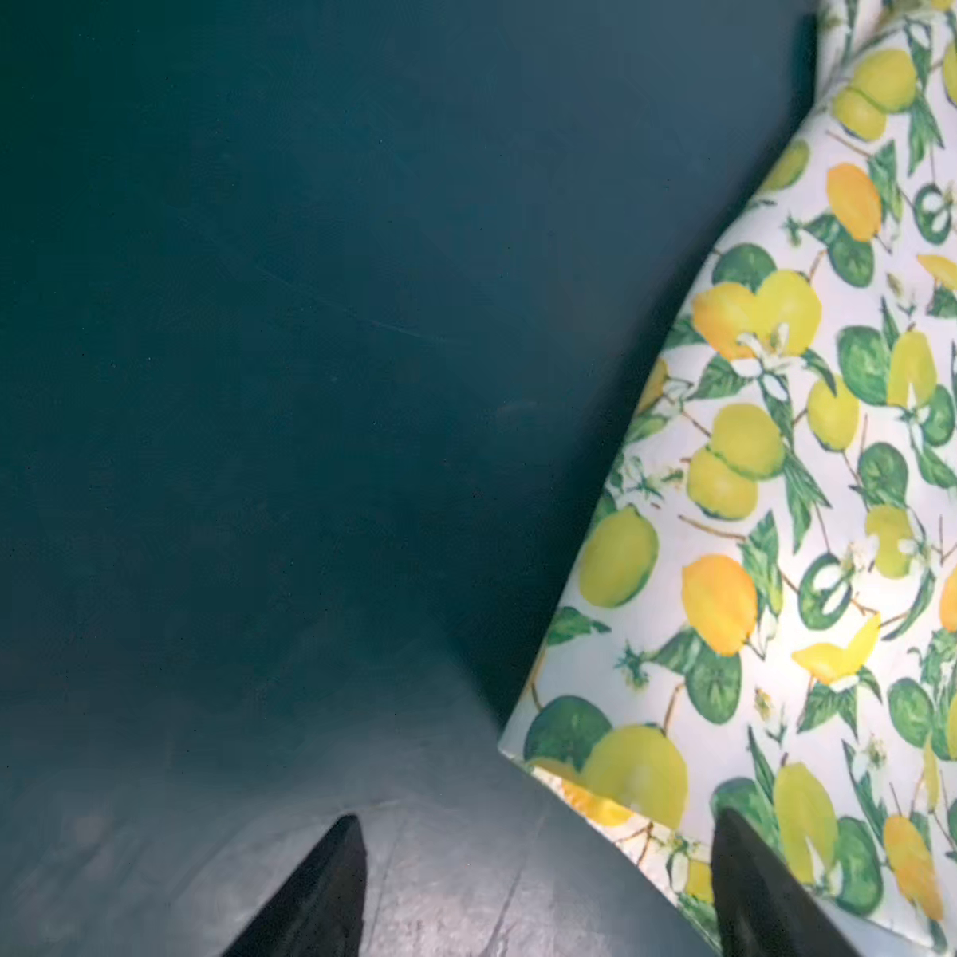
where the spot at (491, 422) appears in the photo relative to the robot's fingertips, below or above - Above.
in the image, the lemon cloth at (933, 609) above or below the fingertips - Above.
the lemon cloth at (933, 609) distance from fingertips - 16 centimetres.
